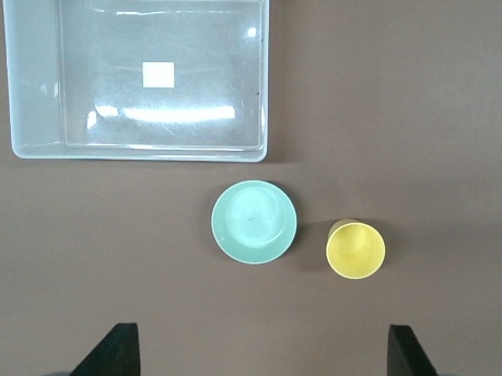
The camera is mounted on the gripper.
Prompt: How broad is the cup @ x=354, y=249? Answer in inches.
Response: roughly 3.2 in

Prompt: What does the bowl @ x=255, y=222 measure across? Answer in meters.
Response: The bowl @ x=255, y=222: about 0.124 m.

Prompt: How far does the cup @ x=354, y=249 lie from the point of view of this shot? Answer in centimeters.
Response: Somewhere near 60.5 cm.

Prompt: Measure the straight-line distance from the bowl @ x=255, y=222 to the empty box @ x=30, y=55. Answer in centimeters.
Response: About 37.8 cm.

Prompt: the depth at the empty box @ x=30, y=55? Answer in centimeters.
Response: About 55.3 cm.

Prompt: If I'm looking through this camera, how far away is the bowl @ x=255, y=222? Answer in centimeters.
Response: I'd say 63.9 cm.

